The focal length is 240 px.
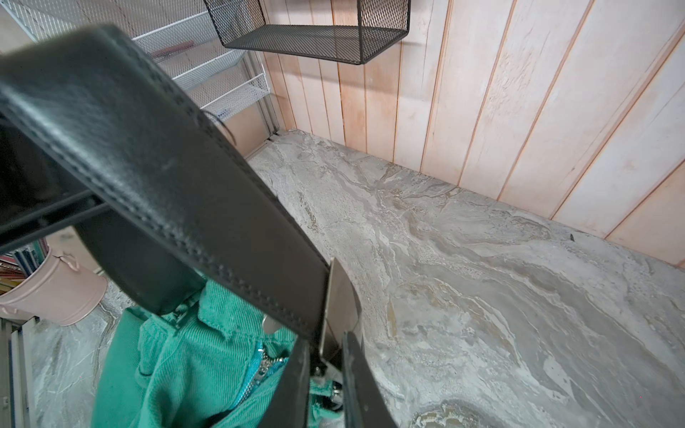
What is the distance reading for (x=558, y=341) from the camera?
0.289 metres

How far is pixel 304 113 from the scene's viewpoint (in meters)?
0.670

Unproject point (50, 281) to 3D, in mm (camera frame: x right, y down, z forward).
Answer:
(-453, 107, 388)

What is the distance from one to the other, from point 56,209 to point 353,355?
0.109 m

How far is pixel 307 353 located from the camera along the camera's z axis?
0.073m

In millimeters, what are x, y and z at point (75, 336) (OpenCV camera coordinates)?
(-448, 207, 422)

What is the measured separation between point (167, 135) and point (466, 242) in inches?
16.97

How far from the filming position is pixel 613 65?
0.270m

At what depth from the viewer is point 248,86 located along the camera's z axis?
0.579 metres

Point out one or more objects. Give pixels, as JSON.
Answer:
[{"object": "silver buckle", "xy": [339, 307]}]

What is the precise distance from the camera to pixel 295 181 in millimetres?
575

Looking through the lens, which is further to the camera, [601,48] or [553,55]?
[553,55]

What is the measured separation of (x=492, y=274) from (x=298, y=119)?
58.3 cm

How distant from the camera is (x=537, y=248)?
1.195ft

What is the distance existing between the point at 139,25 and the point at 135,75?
1.905ft

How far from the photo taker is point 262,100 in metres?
0.706

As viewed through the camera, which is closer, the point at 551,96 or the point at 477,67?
the point at 551,96

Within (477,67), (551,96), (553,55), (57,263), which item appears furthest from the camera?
(57,263)
